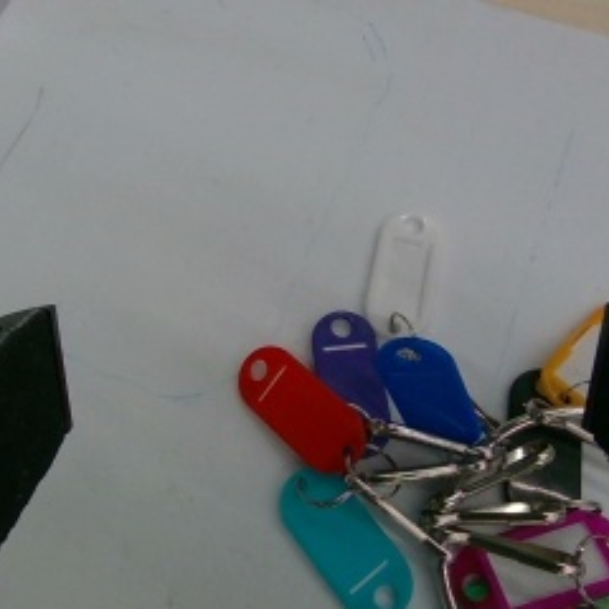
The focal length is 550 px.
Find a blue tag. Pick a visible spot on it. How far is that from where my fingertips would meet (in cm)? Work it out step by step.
Where the fingertips would meet: at (310, 335), depth: about 11.2 cm
Blue tag: at (359, 559), depth: about 15.8 cm
Ahead = object depth - fingertip depth = 15.8 - 11.2 = 4.6 cm
Right of the fingertips: about 1.8 cm
Down from the fingertips: about 6.7 cm
Straight-line distance = sqrt(ahead^2 + right^2 + down^2) = sqrt(4.6^2 + 1.8^2 + 6.7^2) = 8.3 cm
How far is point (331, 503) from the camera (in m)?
0.163
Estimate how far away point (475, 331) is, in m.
0.182
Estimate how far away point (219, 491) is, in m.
0.170
